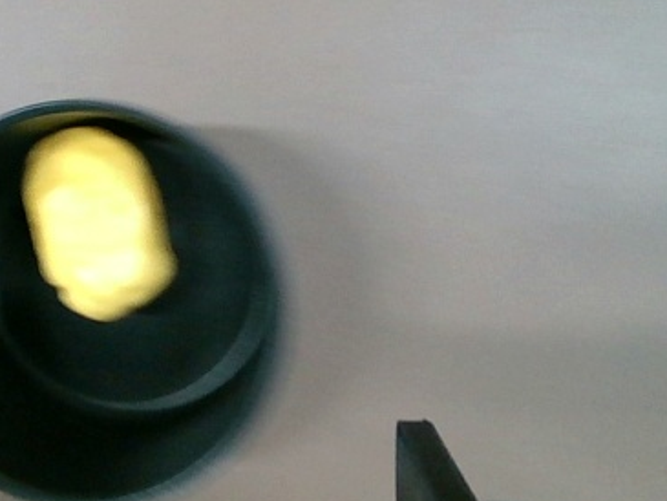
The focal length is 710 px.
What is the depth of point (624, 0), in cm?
34.4
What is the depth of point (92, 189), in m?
0.326
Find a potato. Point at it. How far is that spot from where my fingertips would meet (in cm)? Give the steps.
Where the fingertips would meet: at (188, 434), depth ≈ 16.4 cm
Potato: at (97, 222), depth ≈ 32.7 cm
Forward = object depth - fingertip depth = 32.7 - 16.4 = 16.3 cm
Right of the fingertips ≈ -5.2 cm
Down from the fingertips ≈ -3.9 cm
Straight-line distance = √(forward² + right² + down²) = √(16.3² + (-5.2)² + (-3.9)²) = 17.5 cm
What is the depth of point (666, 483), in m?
0.355
